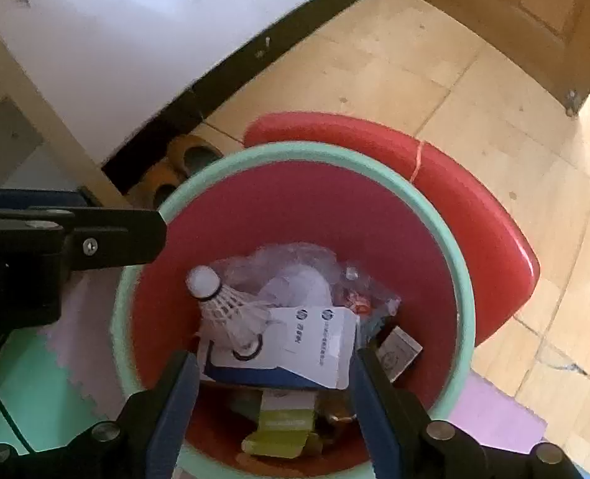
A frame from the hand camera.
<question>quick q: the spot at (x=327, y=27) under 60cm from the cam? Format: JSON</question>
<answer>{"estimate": false}</answer>
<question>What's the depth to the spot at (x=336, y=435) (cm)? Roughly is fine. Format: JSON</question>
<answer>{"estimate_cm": 31}</answer>
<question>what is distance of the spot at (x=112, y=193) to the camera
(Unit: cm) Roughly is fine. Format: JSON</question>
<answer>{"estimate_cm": 42}</answer>
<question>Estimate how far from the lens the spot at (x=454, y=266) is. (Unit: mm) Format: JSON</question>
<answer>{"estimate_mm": 247}</answer>
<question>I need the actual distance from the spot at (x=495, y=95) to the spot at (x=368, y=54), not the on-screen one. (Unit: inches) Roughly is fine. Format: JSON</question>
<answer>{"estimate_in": 16}</answer>
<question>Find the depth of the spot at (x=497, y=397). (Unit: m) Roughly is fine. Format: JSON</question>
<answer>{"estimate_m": 0.61}</answer>
